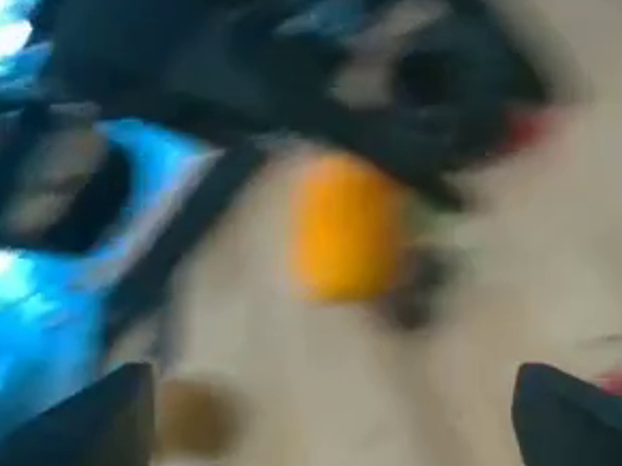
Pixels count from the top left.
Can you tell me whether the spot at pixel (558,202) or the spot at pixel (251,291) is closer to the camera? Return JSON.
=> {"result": "spot at pixel (558,202)"}
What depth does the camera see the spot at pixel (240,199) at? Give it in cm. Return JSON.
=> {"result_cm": 63.2}
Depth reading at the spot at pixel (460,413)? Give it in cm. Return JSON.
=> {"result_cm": 31.4}
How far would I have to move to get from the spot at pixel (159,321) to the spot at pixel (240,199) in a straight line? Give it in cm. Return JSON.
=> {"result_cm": 13.4}
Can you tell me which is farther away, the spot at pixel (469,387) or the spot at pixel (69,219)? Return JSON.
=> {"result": "spot at pixel (469,387)"}
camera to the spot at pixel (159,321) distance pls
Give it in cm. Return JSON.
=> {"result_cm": 62.9}
